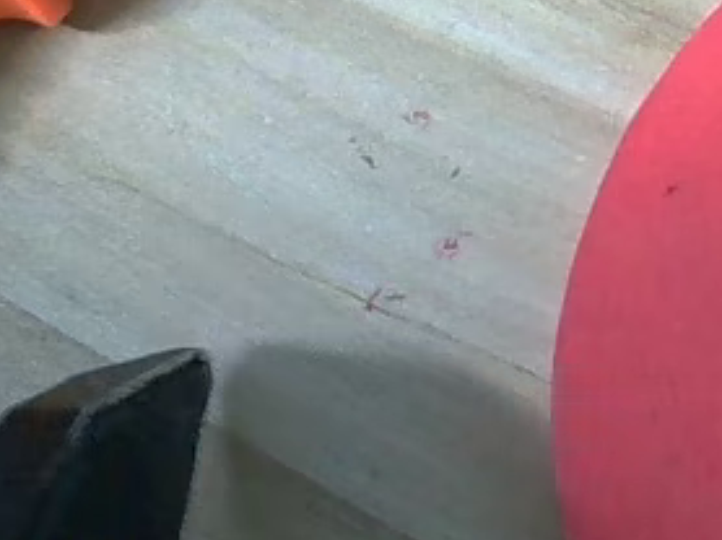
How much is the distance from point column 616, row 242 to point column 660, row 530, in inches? ~1.1 inches.
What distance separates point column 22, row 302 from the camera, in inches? ~4.4 inches.
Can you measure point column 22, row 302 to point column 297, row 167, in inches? ~1.3 inches.
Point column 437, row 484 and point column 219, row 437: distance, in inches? ~0.9 inches.
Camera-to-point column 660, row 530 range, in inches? ~3.6 inches.
